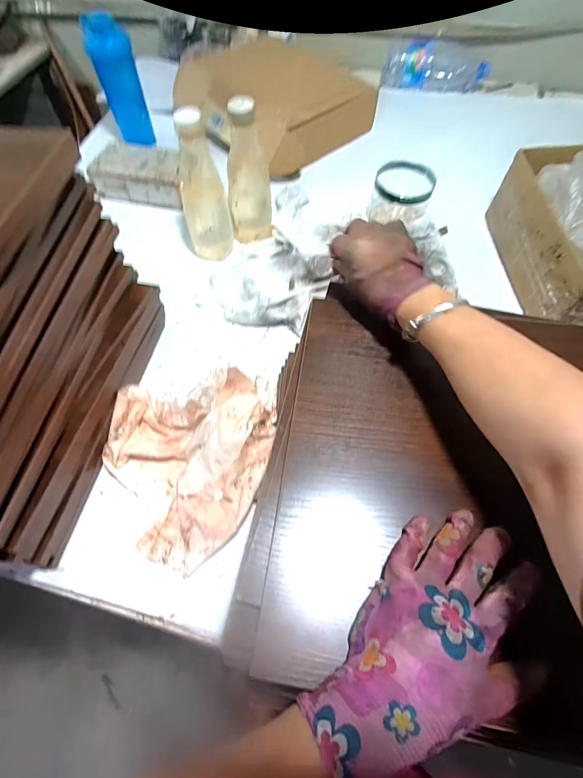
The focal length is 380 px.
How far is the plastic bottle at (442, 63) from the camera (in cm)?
94.7
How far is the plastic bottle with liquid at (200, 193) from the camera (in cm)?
61.3
